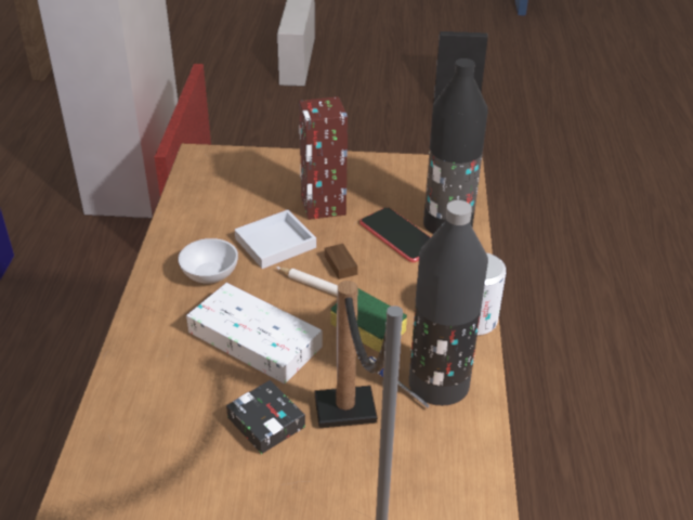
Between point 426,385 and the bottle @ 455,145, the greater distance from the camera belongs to the bottle @ 455,145.
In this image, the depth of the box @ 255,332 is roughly 1.3 metres.
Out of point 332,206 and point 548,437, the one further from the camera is point 548,437.
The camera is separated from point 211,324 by 1.3 metres.
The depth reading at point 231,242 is 1.5 metres.
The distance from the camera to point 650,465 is 2.3 metres.
